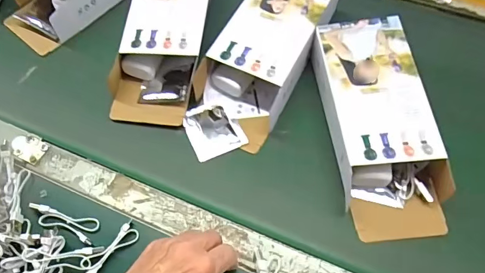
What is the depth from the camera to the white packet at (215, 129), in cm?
46.6
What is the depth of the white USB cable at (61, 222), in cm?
40.6
